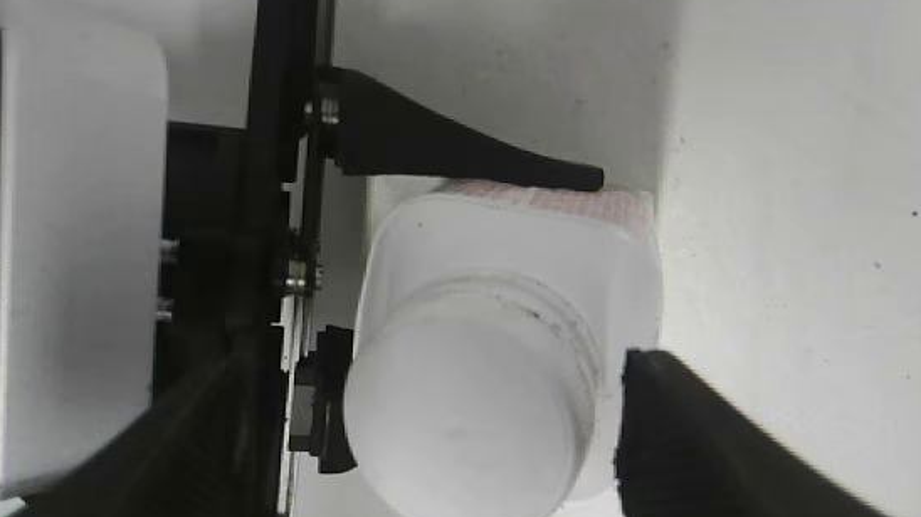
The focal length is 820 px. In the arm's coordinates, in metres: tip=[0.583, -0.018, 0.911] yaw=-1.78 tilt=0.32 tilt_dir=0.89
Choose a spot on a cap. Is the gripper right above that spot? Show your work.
Cap: pixel (466, 413)
Spot straight below the gripper: (436, 415)
Offset right in the image ~ 0.005 m
Offset up in the image ~ 0.000 m
Image right, in the arm's axes = (cos(yaw), sin(yaw)) = (cos(-1.78), sin(-1.78)) = (-0.208, -0.978)
Image up, in the arm's axes = (-sin(yaw), cos(yaw)) = (0.978, -0.208)
Move = offset right * image right + offset up * image up = 0.005 * (-0.208, -0.978) + 0.000 * (0.978, -0.208) = (-0.001, -0.005) m
New position = tip + move = (0.583, -0.018) + (-0.001, -0.005) = (0.582, -0.023) m
Length of the move = sqrt((-0.001)**2 + (-0.005)**2) = 0.005 m
Lined up (within 0.02 m)? 0.005 < 0.02, so yes
